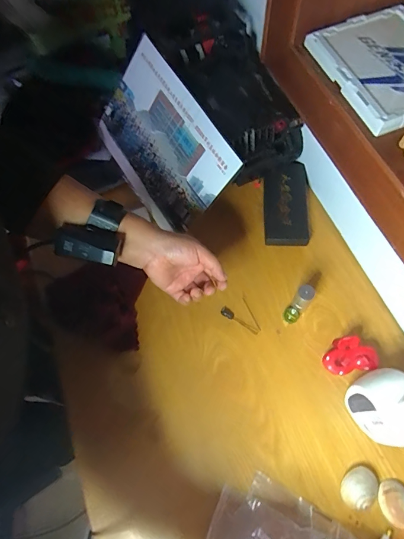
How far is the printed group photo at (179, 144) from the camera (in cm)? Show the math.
Endpoints: (143, 34), (186, 230)
True size ≈ 35.0 cm
Apparent size = √((186 − 143)² + (230 − 34)²) = 201 px
Focal length ≈ 350 px
Depth = focal length × true size ÷ apparent size = 350 × 35.0 ÷ 201 = 60.9 cm
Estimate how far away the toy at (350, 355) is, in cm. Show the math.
Endpoints: (321, 359), (379, 359)
True size ≈ 8.5 cm
Apparent size = 379 − 321 = 58 px
Depth = focal length × true size ÷ apparent size = 350 × 8.5 ÷ 58 = 51.3 cm
